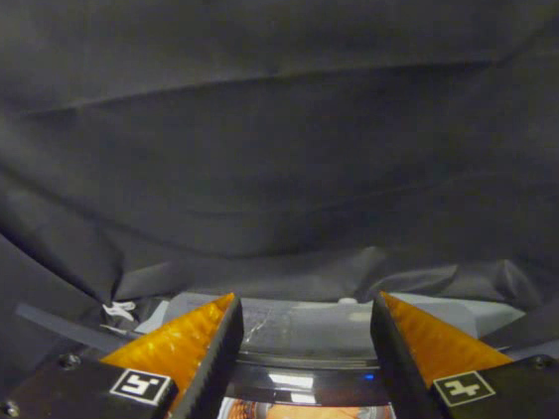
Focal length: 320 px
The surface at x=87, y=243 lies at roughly 79.7 centimeters from the camera.
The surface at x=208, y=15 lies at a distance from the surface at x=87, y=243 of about 78.9 centimeters.
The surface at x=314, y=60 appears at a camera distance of 32.6 centimeters.
